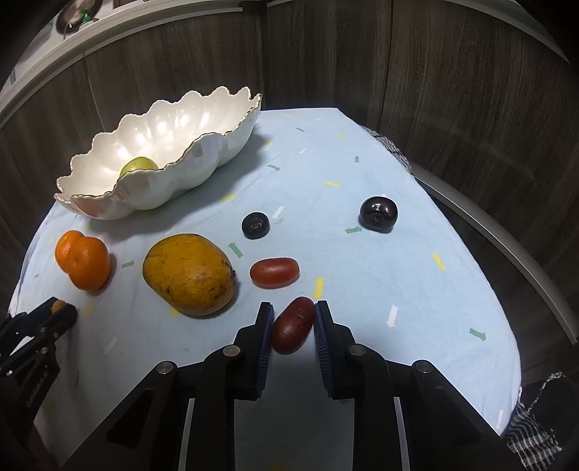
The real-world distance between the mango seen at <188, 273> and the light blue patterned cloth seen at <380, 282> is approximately 11.7 cm.
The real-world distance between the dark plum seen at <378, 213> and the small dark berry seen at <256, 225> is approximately 9.1 cm.
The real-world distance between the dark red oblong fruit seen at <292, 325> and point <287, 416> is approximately 5.0 cm.
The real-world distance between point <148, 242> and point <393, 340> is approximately 20.4 cm.
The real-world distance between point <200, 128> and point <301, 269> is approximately 29.0 cm.
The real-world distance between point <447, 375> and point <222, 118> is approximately 38.0 cm.
